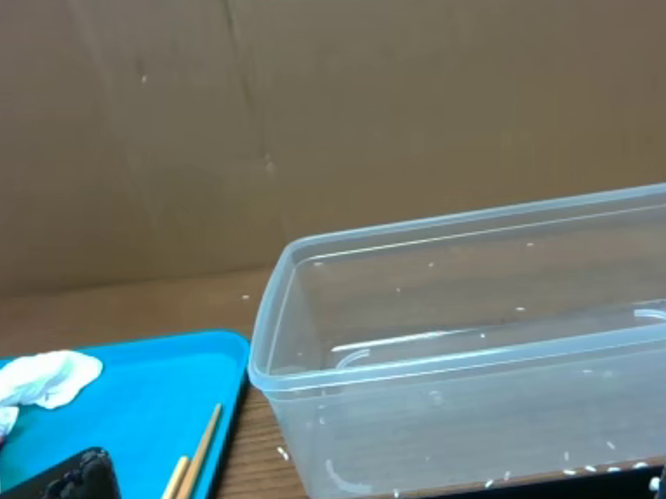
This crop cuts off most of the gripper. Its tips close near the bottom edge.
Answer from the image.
Please estimate how far the wooden chopstick seen at <186, 487> lies ahead of the gripper tips along its pointing axis. Roughly is fine.
0.19 m

Test item: indicate whether the wooden chopstick seen at <186, 487> is located left or right of the gripper.
left

Compute the up-down displacement of the wooden chopstick seen at <186, 487> from the gripper's pointing axis in the gripper frame. Roughly is fine.
0.19 m down

